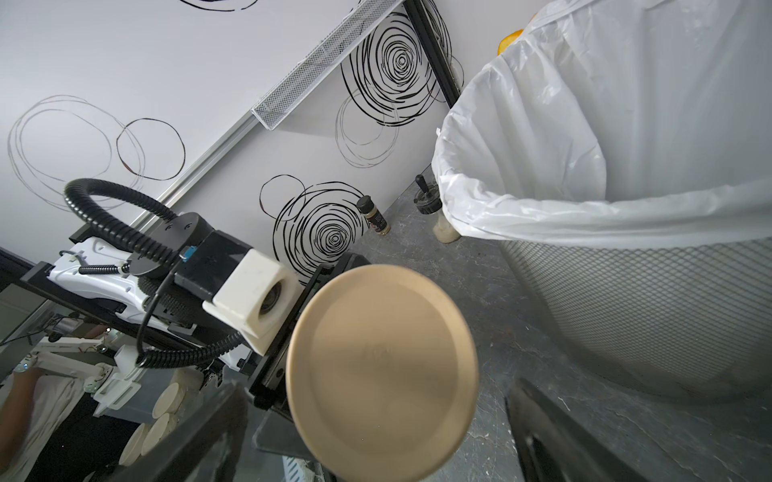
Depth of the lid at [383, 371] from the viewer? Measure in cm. Estimated at 10.5 centimetres.
